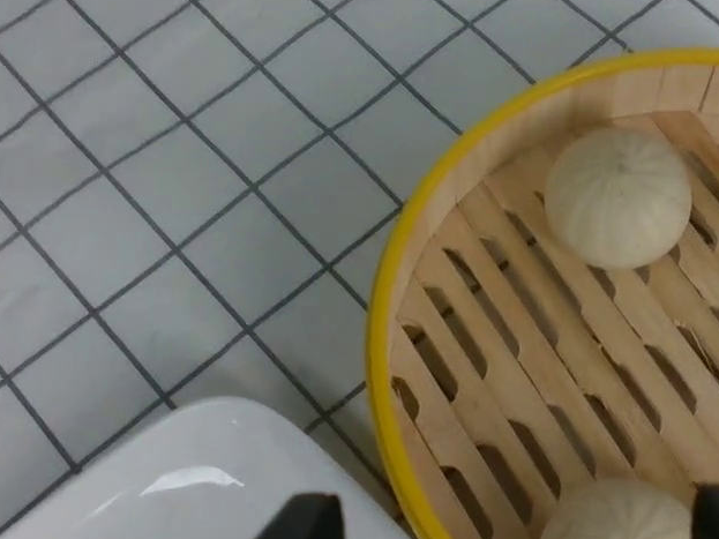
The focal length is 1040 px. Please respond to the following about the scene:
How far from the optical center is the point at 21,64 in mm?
499

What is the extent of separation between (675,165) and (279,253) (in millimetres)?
165

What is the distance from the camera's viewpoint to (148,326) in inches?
17.00

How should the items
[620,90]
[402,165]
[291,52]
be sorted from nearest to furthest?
[620,90], [402,165], [291,52]

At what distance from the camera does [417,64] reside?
0.464 meters

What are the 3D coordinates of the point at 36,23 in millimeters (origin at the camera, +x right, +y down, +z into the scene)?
(-148, -113, 508)

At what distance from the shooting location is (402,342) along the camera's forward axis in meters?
0.382

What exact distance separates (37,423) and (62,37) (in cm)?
18.4

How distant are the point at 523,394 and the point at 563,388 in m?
0.015

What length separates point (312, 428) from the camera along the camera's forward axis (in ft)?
1.318

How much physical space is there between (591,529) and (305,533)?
0.744 ft

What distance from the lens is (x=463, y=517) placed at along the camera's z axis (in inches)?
13.91

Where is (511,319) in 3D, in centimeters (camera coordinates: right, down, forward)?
(5.6, 1.8, 37.9)

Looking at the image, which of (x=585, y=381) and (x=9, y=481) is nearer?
(x=585, y=381)

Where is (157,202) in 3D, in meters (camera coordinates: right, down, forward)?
(-0.084, -0.028, 0.455)

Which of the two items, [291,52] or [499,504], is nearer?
[499,504]

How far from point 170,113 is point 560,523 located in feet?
0.845

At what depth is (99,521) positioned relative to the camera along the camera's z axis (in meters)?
0.391

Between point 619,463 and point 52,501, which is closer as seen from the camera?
point 619,463

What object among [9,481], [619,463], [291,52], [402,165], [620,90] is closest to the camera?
[619,463]

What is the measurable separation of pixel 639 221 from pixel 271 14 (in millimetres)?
215

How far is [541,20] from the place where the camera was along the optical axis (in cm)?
46.4

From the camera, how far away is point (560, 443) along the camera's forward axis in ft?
1.176
